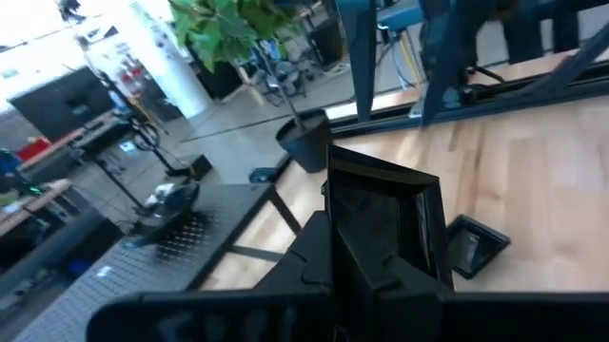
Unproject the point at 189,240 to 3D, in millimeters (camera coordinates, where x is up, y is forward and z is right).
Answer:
(-76, 347, -133)

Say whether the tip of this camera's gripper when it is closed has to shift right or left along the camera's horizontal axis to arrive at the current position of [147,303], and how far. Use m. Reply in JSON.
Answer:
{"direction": "left", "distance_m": 0.029}

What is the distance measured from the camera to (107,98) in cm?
285.3

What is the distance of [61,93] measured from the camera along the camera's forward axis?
263.7 cm

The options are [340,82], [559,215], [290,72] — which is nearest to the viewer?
[559,215]

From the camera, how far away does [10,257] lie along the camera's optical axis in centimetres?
228.3

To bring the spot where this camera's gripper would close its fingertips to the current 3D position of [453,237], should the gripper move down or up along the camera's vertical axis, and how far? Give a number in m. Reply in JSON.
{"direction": "down", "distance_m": 0.054}

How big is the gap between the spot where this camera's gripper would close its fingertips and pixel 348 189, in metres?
0.02

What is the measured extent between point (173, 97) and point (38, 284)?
3.35 meters

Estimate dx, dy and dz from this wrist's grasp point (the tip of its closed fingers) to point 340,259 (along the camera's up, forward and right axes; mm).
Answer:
(-5, -23, -1)

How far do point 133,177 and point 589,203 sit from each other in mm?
4041

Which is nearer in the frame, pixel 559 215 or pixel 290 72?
pixel 559 215

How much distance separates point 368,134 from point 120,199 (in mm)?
3468

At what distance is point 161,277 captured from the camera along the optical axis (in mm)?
311

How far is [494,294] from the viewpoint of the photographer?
0.119ft

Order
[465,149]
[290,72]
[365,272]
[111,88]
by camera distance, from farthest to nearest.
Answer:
1. [290,72]
2. [111,88]
3. [465,149]
4. [365,272]

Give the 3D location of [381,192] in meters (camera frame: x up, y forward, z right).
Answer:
(-0.008, 0.132, 0.032)

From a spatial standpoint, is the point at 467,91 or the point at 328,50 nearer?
the point at 467,91

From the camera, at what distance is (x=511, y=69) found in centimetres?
60.7

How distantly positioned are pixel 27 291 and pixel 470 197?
321.2 centimetres

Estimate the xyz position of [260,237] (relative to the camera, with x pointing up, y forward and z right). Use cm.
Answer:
(-11.7, 56.0, -8.5)

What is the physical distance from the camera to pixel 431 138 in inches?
21.92

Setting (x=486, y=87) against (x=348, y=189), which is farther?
(x=486, y=87)

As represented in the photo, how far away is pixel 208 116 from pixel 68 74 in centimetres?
260.9

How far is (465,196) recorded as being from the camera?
16.26 inches

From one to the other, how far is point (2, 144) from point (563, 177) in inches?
180.88

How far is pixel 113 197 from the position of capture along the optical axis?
10.881 feet
